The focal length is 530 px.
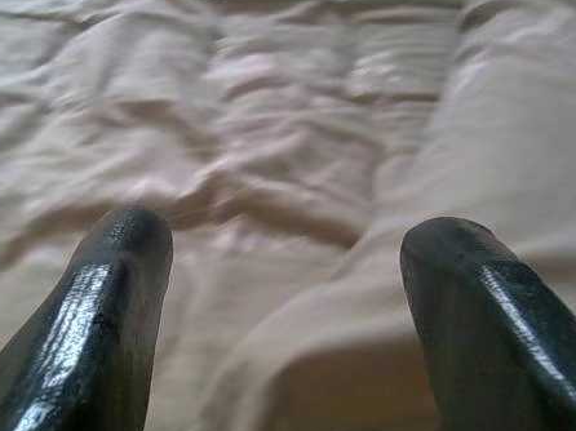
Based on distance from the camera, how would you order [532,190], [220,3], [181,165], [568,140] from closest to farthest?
[532,190], [568,140], [181,165], [220,3]

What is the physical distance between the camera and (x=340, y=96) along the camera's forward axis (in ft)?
1.624

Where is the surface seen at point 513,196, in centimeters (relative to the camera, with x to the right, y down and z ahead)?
(11.3, -0.9, 27.2)

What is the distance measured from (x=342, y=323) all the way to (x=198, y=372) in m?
0.104

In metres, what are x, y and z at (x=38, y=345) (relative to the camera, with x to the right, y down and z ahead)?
(-0.029, 0.015, 0.059)

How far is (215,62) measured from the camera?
497 mm

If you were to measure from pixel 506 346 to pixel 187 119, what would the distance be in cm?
39.3

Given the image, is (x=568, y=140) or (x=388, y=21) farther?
(x=388, y=21)

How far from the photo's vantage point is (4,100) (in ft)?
1.361

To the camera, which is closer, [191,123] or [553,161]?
[553,161]

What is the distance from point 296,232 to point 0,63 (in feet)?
1.009

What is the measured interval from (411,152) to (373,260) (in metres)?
0.201

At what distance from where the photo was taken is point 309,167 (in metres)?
0.420

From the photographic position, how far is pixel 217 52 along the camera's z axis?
1.669ft

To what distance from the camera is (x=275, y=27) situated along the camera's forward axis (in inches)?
21.73

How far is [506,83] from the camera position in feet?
1.190

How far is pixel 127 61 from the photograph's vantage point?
471mm

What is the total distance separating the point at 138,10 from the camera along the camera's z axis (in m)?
0.527

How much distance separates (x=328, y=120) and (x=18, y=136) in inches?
10.10

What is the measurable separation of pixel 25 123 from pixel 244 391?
292mm

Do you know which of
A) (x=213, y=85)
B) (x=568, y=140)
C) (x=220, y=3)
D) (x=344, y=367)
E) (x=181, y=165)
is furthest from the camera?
(x=220, y=3)

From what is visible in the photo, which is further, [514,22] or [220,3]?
[220,3]

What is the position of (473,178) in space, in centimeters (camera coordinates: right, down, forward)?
(10.1, -2.0, 29.5)
